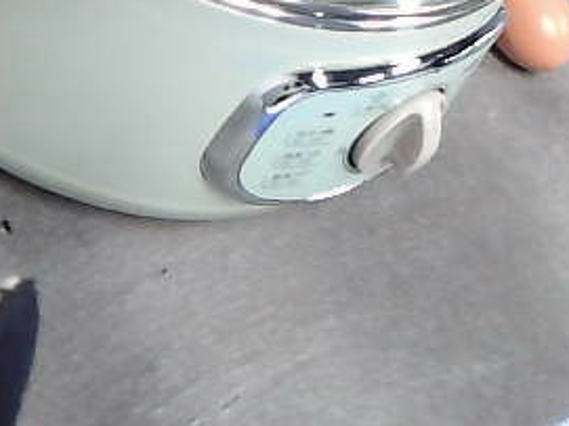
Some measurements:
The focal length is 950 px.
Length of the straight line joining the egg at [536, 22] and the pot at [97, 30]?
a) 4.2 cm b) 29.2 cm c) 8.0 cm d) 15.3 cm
b)
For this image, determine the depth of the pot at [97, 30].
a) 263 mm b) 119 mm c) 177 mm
a)
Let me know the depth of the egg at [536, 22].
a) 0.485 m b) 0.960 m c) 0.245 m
a)
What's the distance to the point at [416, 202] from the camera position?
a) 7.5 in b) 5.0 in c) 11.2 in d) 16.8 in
d)
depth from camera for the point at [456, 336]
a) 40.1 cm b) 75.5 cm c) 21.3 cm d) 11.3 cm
a)
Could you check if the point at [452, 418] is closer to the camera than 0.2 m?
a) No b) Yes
a)
